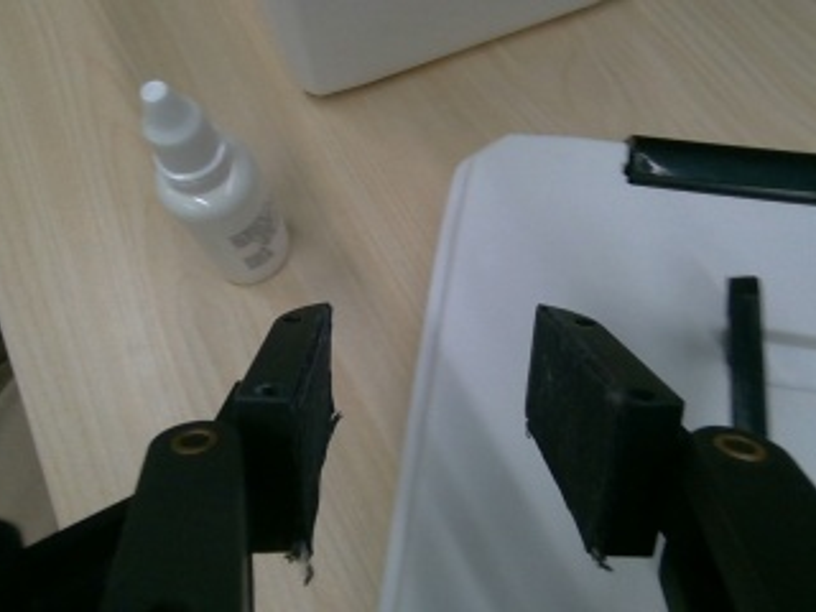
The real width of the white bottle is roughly 28 mm.
